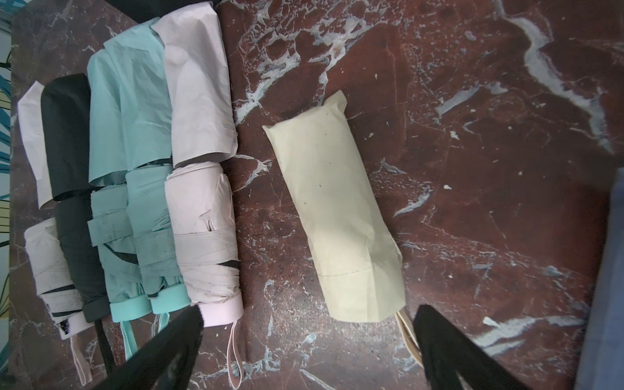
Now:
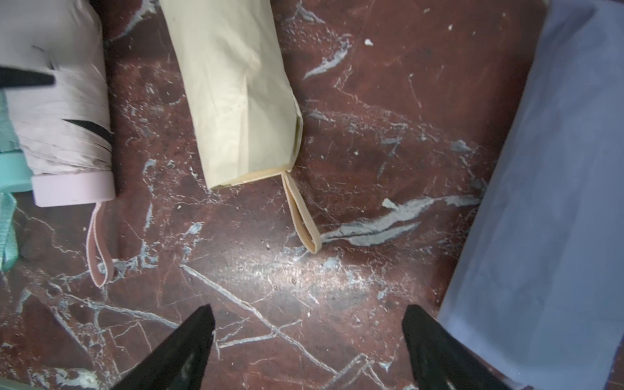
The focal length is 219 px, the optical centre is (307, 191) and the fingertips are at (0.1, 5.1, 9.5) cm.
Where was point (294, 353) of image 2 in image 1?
out of view
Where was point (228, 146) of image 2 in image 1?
[357, 296]
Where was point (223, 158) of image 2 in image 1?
[353, 304]
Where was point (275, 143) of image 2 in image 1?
[392, 290]
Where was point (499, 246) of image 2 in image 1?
out of view
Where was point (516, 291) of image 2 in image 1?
out of view
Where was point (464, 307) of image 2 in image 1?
out of view
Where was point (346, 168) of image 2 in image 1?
[443, 289]
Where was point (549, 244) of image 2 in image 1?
out of view
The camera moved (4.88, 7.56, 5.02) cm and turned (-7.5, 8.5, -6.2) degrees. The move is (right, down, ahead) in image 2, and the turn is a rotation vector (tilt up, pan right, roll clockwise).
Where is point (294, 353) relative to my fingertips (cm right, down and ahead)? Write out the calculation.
Same point in image 1: out of view, so can't triangulate
Depth ~ 16.9 cm
Right of the camera ~ -1.0 cm
Down from the camera ~ 11.6 cm
Offset = (right, down, depth) - fingertips = (-1.0, 11.6, 16.9) - (0.1, 5.1, 9.5) = (-1.1, 6.5, 7.4) cm
Between the fingers? no
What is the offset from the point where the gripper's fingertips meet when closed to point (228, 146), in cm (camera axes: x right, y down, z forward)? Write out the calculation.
Same point in image 1: (357, 296)
Lens distortion: small, but non-square pixels can throw off triangulation
Depth ~ 12.2 cm
Right of the camera = (x - centre x) * depth / focal length = (228 - 307) * 12.2 / 219 = -4.4 cm
Down from the camera = (y - centre y) * depth / focal length = (146 - 191) * 12.2 / 219 = -2.5 cm
Offset = (right, down, depth) - fingertips = (-4.4, -2.5, 12.2) - (0.1, 5.1, 9.5) = (-4.5, -7.6, 2.7) cm
Between the fingers? no
